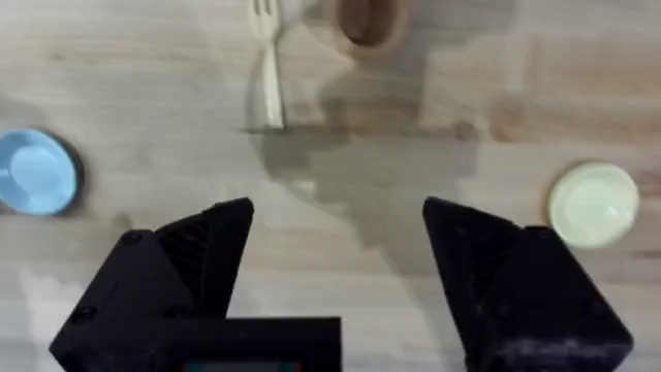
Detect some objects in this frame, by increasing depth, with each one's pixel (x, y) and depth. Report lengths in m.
brown cup: [362, 28], 0.274 m
beige fork: [264, 14], 0.311 m
blue bowl: [38, 175], 0.343 m

